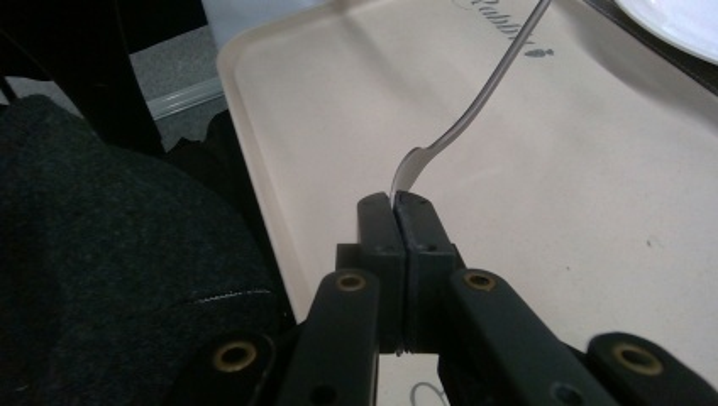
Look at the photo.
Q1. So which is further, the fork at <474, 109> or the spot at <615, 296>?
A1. fork at <474, 109>

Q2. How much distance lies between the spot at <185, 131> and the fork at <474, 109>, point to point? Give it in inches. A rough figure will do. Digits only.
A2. 46

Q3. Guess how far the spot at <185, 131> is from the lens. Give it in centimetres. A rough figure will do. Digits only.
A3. 121

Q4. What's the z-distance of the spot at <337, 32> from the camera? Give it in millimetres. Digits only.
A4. 295

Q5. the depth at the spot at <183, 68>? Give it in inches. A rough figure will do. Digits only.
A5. 53

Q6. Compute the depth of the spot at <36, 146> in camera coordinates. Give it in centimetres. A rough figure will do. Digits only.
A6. 21

